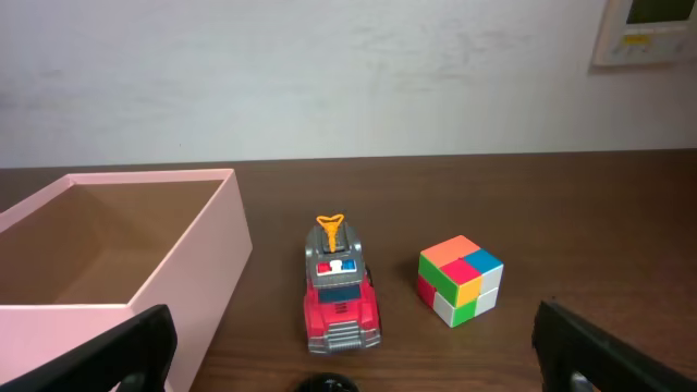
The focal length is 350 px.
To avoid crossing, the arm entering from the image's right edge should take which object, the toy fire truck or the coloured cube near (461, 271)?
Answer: The coloured cube
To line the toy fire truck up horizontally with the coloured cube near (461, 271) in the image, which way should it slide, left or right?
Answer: Right
